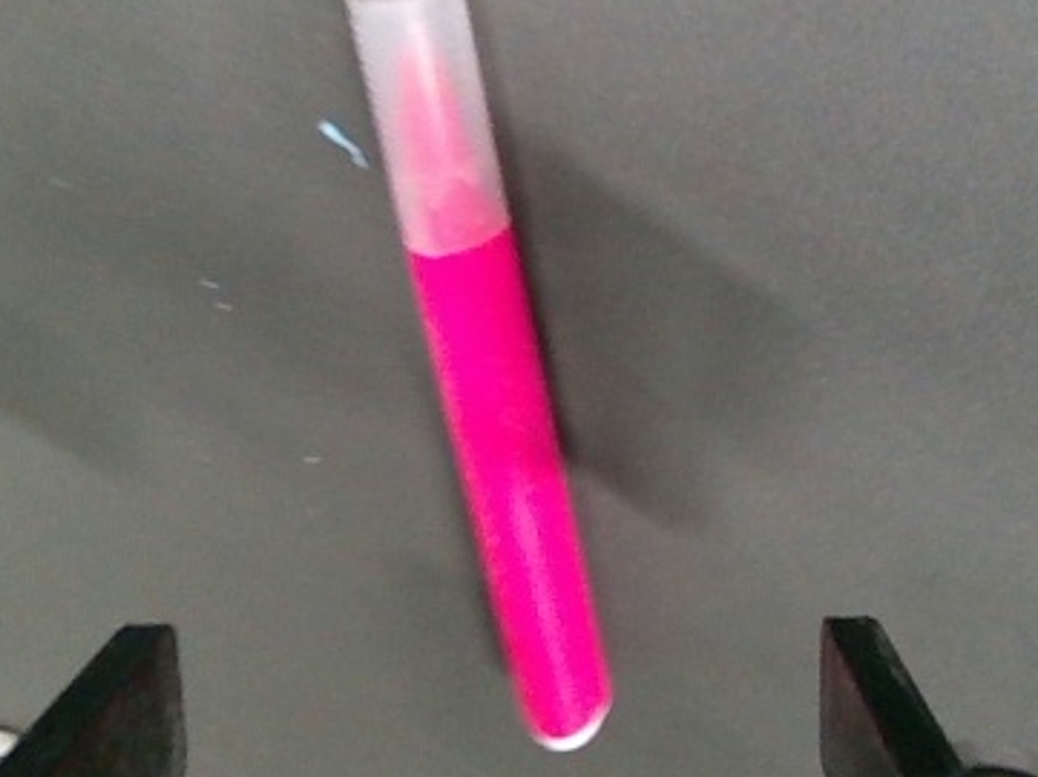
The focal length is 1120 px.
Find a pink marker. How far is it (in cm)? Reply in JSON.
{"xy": [415, 47], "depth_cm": 14.8}
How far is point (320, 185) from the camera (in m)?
0.165
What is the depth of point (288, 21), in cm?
15.5
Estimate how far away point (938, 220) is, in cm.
15.3
